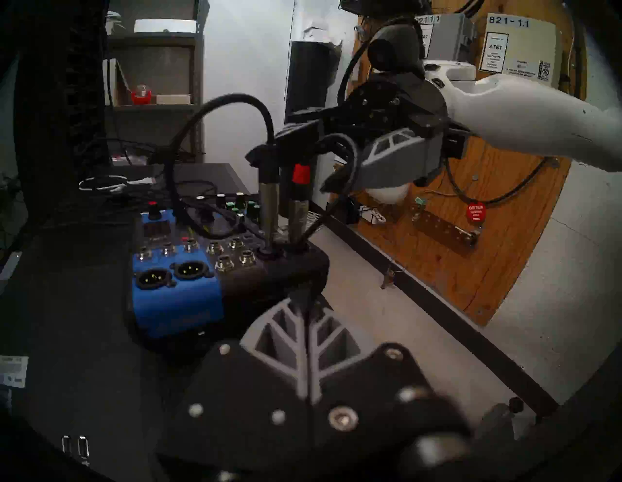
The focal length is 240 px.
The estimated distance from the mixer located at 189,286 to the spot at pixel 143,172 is 465 mm.
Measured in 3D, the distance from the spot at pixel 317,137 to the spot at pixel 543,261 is 931 mm.
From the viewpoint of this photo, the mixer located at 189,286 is 142 mm away.
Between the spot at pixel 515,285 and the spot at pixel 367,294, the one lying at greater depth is the spot at pixel 367,294.
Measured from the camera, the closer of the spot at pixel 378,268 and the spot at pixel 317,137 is the spot at pixel 317,137.
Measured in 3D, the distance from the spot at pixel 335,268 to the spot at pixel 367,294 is 243 mm.
